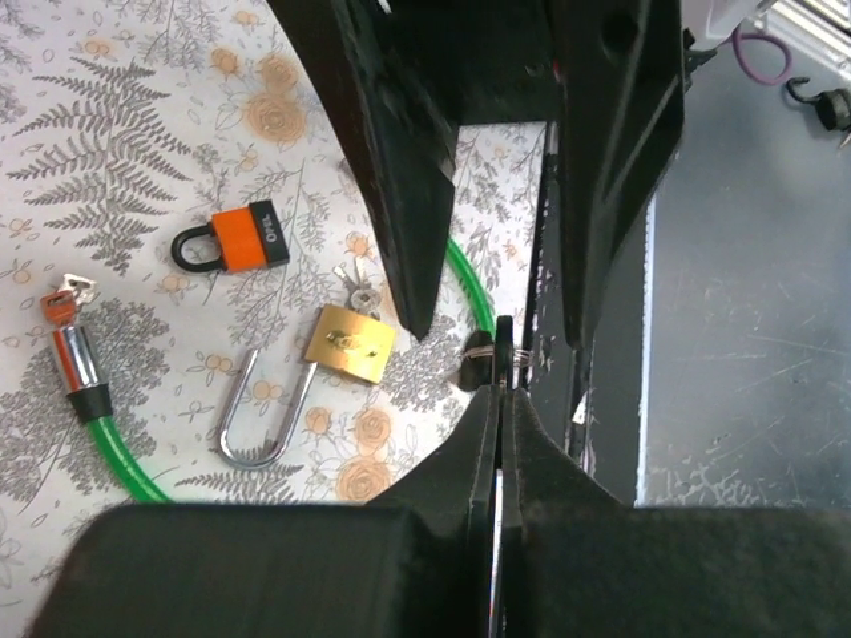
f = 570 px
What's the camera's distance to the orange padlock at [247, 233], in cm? Estimated at 39.5 centimetres.
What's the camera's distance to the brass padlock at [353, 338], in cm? Estimated at 41.7 centimetres.
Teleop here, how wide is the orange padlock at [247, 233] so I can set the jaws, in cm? That'd be about 4.3 centimetres.
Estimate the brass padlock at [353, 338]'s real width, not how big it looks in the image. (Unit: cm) That'd be about 5.6 centimetres.
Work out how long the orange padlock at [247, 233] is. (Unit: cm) I'd guess 7.3 centimetres.
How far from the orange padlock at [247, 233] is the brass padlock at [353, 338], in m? Roughly 0.102 metres in a straight line.
